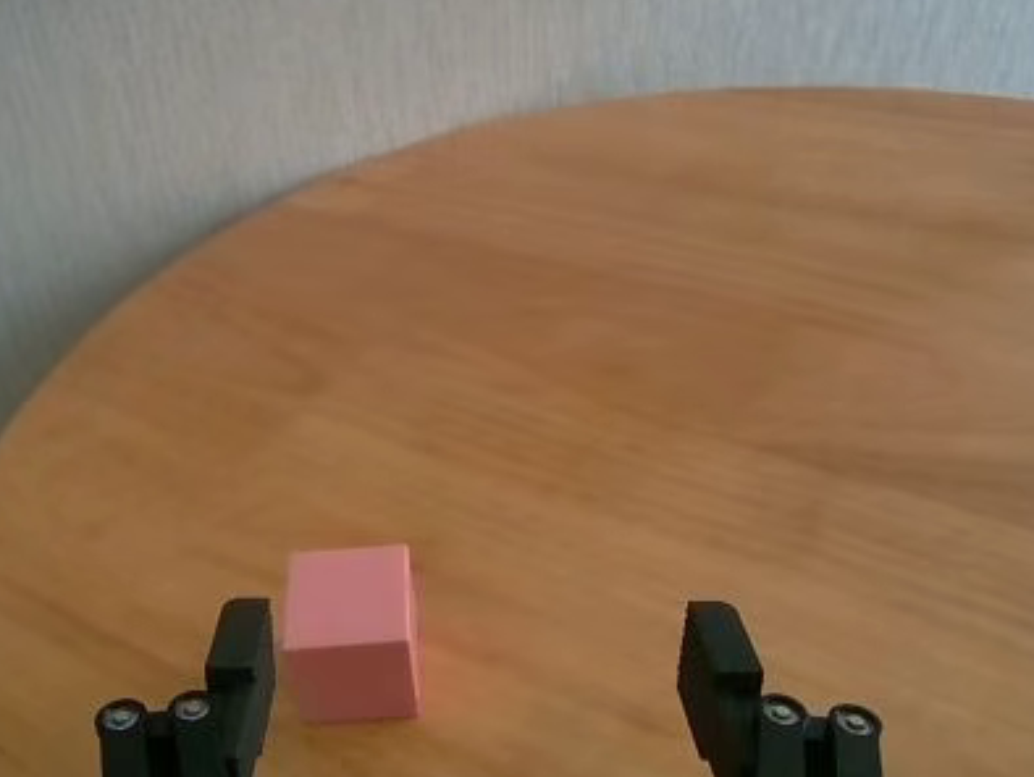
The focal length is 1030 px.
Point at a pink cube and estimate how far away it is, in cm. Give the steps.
Location: (352, 641)
Edges: (345, 548), (354, 719)
Span in pixels = sqrt((354 - 345)^2 + (719 - 548)^2) = 171 px
Real span ≈ 4.1 cm
Depth = focal length * real span / span in pixels = 1030 * 4.1 / 171 = 24.7 cm
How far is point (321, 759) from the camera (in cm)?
24.8
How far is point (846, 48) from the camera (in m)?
0.660
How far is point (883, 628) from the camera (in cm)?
26.5
